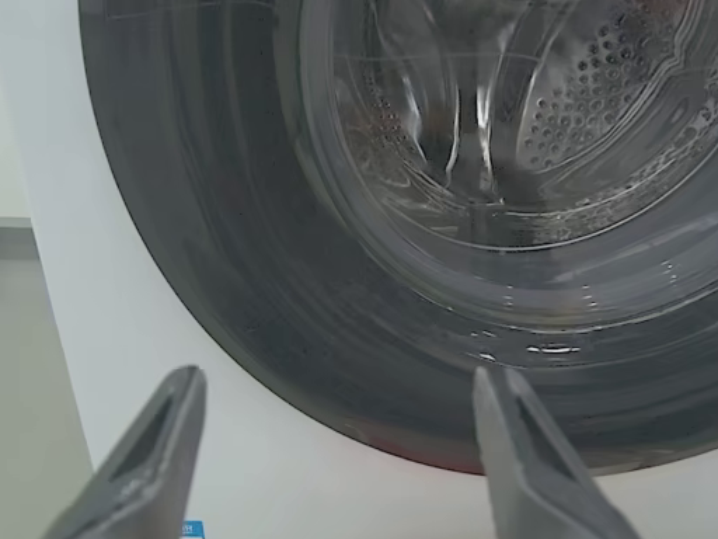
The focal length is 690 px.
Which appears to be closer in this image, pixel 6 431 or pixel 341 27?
pixel 341 27

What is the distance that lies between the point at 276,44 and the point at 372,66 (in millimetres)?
59

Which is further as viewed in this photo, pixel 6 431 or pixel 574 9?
pixel 6 431

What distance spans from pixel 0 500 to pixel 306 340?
0.501m

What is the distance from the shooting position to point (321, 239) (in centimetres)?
39.7

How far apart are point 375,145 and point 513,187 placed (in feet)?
0.299

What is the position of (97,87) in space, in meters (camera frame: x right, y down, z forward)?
(-0.126, -0.087, 0.337)

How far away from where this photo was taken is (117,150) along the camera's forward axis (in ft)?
1.145

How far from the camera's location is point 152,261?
1.316ft

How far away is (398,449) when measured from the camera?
424 mm

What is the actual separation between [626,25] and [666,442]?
249mm

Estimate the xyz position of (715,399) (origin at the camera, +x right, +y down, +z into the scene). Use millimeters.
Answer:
(223, 81, 423)

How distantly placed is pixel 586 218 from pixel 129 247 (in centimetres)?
27.6

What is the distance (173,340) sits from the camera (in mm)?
427

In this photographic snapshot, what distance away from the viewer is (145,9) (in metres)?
0.321

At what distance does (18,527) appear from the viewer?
655 millimetres

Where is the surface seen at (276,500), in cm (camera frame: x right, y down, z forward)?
(-6.2, 17.5, 49.7)

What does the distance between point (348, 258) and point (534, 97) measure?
0.458 ft

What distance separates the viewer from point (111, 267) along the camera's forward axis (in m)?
0.404

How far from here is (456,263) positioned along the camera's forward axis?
424 mm

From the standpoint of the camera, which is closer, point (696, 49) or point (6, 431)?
point (696, 49)
